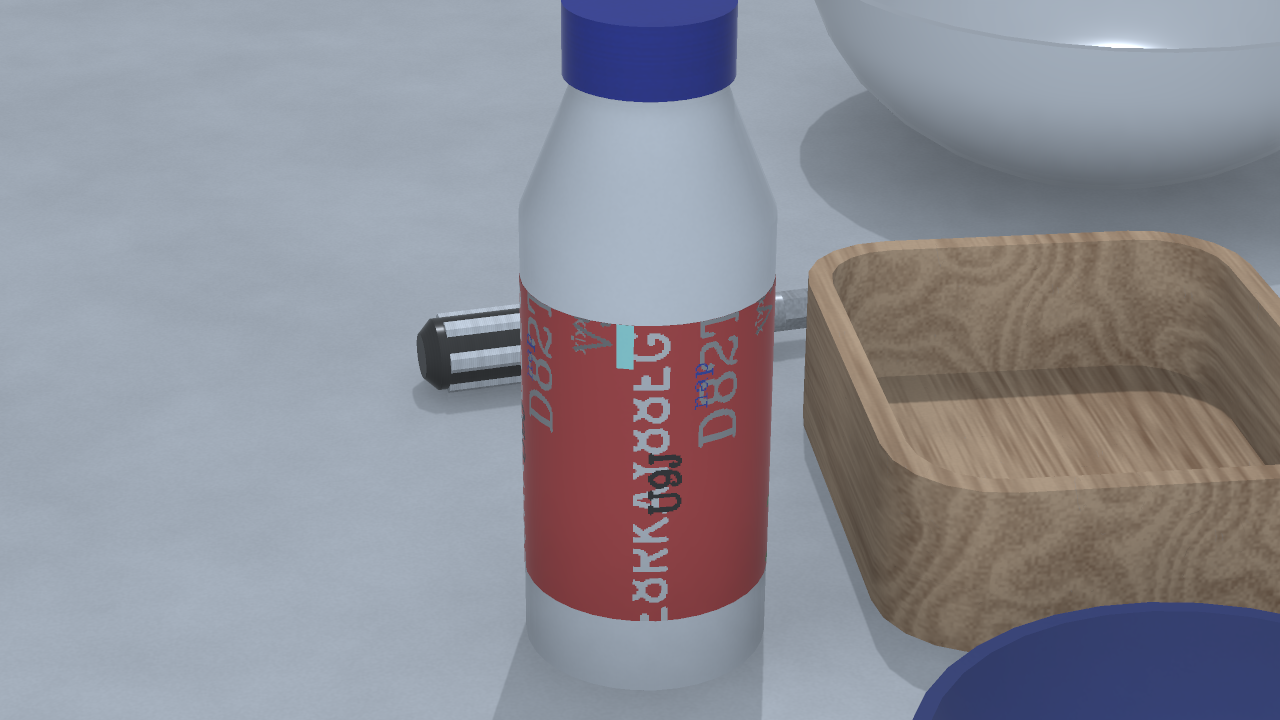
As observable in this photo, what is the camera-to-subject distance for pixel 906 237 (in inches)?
24.60

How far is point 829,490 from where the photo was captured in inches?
19.75

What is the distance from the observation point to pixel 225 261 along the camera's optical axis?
609 millimetres

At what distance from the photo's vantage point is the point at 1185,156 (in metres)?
0.618

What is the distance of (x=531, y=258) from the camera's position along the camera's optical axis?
0.410 meters

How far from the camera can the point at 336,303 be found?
1.923 feet

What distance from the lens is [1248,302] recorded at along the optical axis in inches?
20.18

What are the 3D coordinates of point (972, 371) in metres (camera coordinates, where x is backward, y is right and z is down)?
(-0.547, 0.077, 0.003)

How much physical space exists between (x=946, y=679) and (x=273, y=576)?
0.469ft

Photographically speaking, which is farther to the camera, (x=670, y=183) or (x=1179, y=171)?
(x=1179, y=171)

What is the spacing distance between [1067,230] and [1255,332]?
0.125 meters

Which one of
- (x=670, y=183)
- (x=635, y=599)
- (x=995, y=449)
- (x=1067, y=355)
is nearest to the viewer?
(x=670, y=183)

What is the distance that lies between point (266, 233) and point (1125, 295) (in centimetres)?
22.6

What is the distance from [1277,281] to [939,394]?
0.117 m

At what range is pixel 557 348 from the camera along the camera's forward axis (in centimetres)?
41.1

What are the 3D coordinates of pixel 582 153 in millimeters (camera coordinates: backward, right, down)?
(-400, -10, -35)

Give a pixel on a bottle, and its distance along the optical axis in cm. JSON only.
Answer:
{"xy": [646, 353], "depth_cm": 40.5}

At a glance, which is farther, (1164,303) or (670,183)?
(1164,303)
